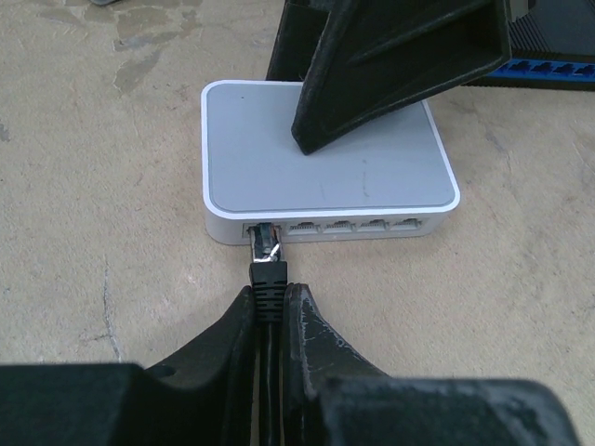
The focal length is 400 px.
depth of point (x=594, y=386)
The camera is 157 mm from point (x=594, y=386).
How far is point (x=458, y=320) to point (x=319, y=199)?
It's about 76 mm.
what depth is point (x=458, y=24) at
Roughly 138 mm from the viewpoint.
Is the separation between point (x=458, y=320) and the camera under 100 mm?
Nope.
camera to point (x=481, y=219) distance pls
It's about 187 mm away.
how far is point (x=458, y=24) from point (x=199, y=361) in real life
Best guess: 136 mm.
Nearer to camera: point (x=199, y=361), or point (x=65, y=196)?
Point (x=199, y=361), I think.
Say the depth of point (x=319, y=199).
Close to 148 mm.
